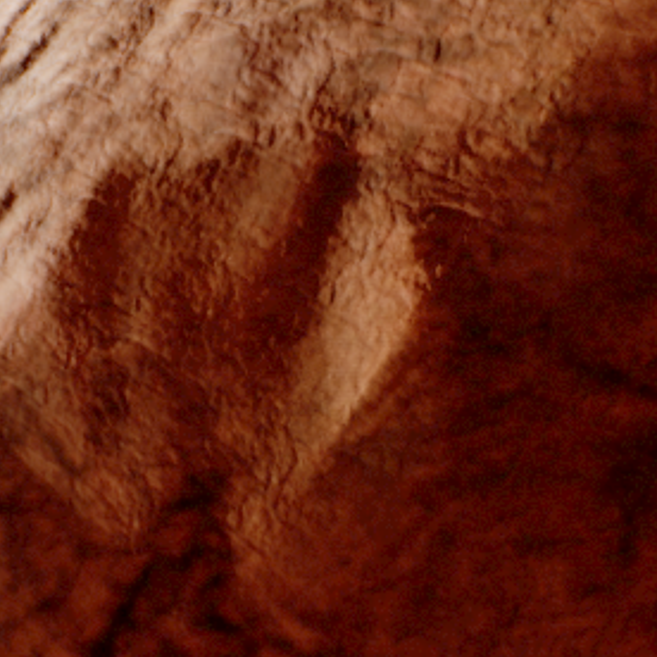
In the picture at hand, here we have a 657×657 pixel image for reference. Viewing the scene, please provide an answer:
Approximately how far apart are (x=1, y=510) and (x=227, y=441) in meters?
1.55

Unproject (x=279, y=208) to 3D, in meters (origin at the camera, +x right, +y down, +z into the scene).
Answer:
(-0.24, -0.59, 3.75)

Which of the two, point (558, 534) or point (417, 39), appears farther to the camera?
point (417, 39)

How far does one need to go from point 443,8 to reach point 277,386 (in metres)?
1.94

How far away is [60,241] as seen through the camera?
4.25 m

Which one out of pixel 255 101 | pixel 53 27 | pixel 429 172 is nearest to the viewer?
pixel 429 172

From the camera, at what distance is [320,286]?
3.65 metres

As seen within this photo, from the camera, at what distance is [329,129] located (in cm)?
369

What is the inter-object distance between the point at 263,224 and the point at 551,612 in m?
2.25

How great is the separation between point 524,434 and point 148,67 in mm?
2844

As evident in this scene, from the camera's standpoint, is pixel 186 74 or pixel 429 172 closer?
pixel 429 172

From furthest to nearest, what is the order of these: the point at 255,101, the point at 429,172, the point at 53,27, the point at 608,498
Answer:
the point at 53,27 > the point at 255,101 > the point at 429,172 > the point at 608,498

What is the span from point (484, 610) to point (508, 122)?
7.17 ft

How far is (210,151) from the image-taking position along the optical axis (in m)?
3.95

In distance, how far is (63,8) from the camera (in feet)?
16.9

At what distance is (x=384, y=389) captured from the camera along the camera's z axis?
3488 mm

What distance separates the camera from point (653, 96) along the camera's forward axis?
10.4ft

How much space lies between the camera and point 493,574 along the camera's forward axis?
11.2 feet

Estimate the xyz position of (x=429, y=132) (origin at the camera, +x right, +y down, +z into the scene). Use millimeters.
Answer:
(462, -889, 3475)

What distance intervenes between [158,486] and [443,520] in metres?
1.54

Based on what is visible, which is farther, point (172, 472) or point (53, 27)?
point (53, 27)

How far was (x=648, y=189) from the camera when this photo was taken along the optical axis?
3.15m

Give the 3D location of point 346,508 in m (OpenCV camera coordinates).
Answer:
(0.09, 0.86, 3.61)
